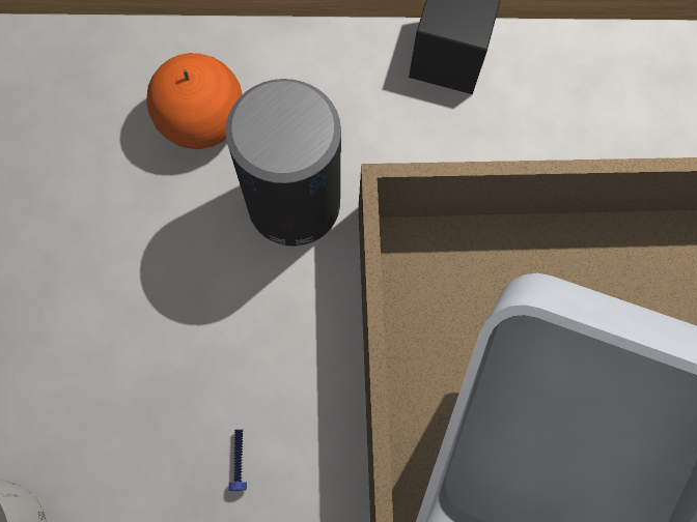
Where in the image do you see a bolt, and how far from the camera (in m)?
[238, 465], 0.495 m

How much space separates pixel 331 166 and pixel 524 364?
0.529 ft

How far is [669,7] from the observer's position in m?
0.848

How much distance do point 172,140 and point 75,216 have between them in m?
0.090

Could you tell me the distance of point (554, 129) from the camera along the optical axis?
1.893ft

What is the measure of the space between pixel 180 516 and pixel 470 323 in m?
0.227

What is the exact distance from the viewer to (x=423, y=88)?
586 millimetres

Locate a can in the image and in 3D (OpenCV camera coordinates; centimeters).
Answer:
(287,160), at (-3.4, -5.7, 43.3)

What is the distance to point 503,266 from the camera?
54.1 centimetres

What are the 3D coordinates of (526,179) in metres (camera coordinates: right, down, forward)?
(0.115, -0.053, 0.492)

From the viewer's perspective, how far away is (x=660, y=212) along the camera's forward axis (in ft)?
1.821

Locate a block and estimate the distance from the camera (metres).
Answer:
[452,42], 0.529 metres

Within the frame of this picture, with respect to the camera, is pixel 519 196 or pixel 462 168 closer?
pixel 462 168

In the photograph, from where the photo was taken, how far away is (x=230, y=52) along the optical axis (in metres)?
0.592

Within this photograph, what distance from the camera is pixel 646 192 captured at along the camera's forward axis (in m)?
0.519

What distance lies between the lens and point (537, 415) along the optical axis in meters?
0.451

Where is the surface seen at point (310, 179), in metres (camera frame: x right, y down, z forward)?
(-0.021, -0.046, 0.440)

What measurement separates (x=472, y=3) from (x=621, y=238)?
19.8 cm
